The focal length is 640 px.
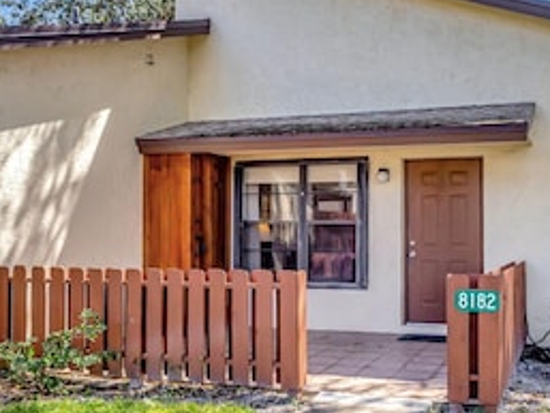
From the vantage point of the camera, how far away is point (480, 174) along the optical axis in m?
8.18

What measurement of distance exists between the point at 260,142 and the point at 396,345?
3123 millimetres

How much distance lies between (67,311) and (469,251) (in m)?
4.87

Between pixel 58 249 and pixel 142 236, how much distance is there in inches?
52.6

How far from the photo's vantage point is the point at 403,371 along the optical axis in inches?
261

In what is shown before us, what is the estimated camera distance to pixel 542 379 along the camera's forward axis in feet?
20.6

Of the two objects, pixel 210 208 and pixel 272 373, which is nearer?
pixel 272 373

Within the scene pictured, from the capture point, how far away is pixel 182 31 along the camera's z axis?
9557mm

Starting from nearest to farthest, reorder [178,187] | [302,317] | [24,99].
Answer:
[302,317]
[24,99]
[178,187]

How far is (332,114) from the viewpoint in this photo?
9.03 m

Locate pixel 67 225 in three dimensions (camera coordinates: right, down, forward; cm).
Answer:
(-242, 24, 818)

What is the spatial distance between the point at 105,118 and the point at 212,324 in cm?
372

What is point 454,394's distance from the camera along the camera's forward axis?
16.6 ft

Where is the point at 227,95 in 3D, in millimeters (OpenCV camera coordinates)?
(-637, -1653, 9826)

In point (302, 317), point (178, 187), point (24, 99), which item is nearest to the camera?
point (302, 317)

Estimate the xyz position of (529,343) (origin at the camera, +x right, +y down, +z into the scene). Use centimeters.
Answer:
(322, 173, 767)

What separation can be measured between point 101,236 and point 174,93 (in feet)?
8.17

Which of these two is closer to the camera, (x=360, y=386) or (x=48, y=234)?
(x=360, y=386)

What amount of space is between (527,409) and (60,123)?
20.0ft

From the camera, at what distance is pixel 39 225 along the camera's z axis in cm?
784

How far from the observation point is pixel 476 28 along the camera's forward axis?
323 inches

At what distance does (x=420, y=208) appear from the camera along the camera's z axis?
866 cm

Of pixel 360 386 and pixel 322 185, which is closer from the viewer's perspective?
pixel 360 386
